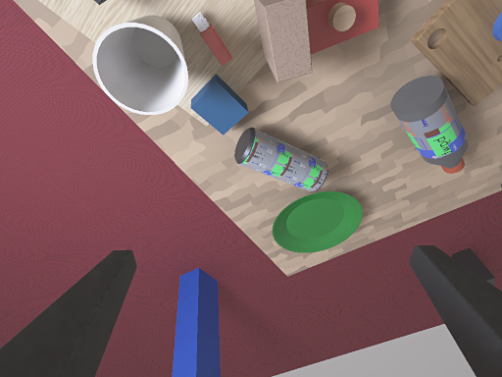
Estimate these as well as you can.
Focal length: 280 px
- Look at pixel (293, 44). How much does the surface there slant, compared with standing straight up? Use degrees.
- Roughly 90°.
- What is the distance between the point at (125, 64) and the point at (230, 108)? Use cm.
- Roughly 12 cm.
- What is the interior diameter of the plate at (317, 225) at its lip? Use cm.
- Roughly 17 cm.
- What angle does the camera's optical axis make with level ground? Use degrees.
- Roughly 48°.
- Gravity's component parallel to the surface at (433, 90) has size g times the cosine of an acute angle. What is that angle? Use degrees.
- Roughly 0°.
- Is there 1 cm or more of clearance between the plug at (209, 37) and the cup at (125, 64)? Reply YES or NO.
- YES.
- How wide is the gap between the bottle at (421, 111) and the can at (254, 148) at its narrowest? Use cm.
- Roughly 11 cm.
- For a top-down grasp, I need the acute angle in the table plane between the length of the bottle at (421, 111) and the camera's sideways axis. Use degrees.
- Roughly 47°.
